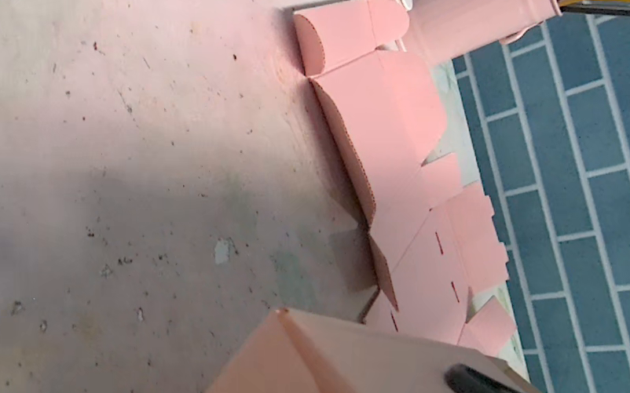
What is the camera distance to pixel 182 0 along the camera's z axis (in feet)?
0.864

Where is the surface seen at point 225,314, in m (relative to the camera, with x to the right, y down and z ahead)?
(-0.040, 0.051, 0.237)

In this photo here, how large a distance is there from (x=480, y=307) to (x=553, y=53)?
0.331 meters

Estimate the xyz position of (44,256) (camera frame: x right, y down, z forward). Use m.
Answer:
(-0.088, 0.018, 0.157)

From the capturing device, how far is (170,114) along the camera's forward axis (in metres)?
0.233

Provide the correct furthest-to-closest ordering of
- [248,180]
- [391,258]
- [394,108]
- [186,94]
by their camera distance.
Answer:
[394,108] > [391,258] > [248,180] > [186,94]

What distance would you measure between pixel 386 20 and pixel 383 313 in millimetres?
240

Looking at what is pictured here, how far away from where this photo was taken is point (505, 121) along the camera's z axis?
2.611 ft

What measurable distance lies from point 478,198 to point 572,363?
0.308 meters

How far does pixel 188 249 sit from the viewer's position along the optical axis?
8.79 inches

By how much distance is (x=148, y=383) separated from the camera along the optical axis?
0.186 metres

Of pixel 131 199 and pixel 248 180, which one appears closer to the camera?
pixel 131 199

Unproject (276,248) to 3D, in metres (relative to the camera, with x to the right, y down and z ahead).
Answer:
(-0.022, 0.027, 0.287)

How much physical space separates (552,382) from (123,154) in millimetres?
716

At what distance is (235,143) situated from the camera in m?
0.275

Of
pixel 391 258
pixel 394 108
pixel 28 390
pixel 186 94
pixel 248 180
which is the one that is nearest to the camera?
pixel 28 390

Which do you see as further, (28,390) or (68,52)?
(68,52)

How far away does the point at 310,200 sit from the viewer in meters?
0.334

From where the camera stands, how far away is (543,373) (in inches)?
30.77

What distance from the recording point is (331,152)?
37.5 cm

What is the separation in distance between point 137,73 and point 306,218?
140 millimetres

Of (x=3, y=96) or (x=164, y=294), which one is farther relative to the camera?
(x=164, y=294)

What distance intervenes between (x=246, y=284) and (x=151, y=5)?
13.1 centimetres
